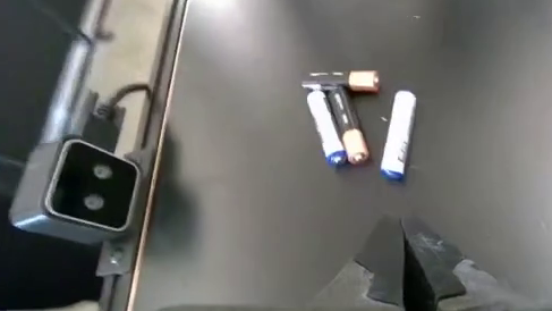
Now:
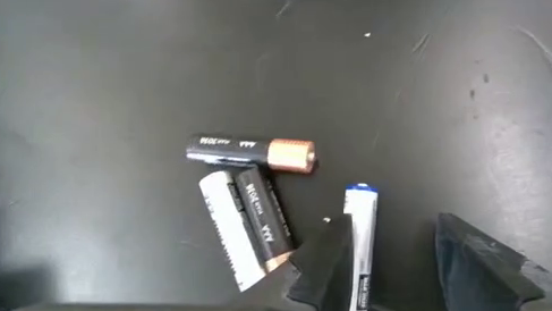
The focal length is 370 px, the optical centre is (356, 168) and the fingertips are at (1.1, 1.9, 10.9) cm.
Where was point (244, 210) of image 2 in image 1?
[332, 110]
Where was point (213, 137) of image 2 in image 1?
[318, 72]
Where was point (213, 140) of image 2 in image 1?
[318, 73]
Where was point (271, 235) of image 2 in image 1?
[346, 119]
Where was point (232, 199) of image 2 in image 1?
[326, 105]
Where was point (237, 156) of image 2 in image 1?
[331, 83]
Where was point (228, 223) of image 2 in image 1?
[322, 119]
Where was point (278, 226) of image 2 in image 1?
[352, 117]
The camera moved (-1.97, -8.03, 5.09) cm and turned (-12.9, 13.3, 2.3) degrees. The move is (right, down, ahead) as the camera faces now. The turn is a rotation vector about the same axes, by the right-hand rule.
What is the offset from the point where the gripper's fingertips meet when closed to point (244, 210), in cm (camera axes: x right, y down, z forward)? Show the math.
In image 1: (332, 110)
Lens distortion: small
Without the rotation = (332, 110) rotated by (12.9, -13.3, -2.3) degrees = (233, 18)
Parallax in y = 18 - 210 = -192 px
Pixels from centre = 18 - 168 = -150 px
Depth = (focal length * move down - pixels from centre * move ahead) / parallax = (370 * (-8.03) - (-150) * 5.09) / (-192) = (-2971.1 - (-763.5)) / (-192) = -2207.6 / (-192) = 11.5 cm
Right of the camera = (x - centre x) * depth / focal length = (244 - 356) * 11.5 / 370 = -3.5 cm
Down from the camera = (y - centre y) * depth / focal length = (210 - 168) * 11.5 / 370 = 1.3 cm
Offset = (right, down, depth) - fingertips = (-3.5, 1.3, 11.5) - (1.1, 1.9, 10.9) = (-4.6, -0.6, 0.6) cm
Is that point where the fingertips would close? maybe
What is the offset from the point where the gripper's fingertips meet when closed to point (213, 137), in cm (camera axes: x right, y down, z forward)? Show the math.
In image 1: (318, 72)
Lens distortion: small
Without the rotation = (318, 72) rotated by (12.9, -13.3, -2.3) degrees = (213, -29)
Parallax in y = -29 - 137 = -166 px
Pixels from centre = -29 - 168 = -197 px
Depth = (focal length * move down - pixels from centre * move ahead) / parallax = (370 * (-8.03) - (-197) * 5.09) / (-166) = (-2971.1 - (-1002.73)) / (-166) = -1968.37 / (-166) = 11.9 cm
Right of the camera = (x - centre x) * depth / focal length = (213 - 356) * 11.9 / 370 = -4.6 cm
Down from the camera = (y - centre y) * depth / focal length = (137 - 168) * 11.9 / 370 = -1.0 cm
Offset = (right, down, depth) - fingertips = (-4.6, -1.0, 11.9) - (1.1, 1.9, 10.9) = (-5.7, -2.9, 1.0) cm
Is that point where the fingertips would close? no
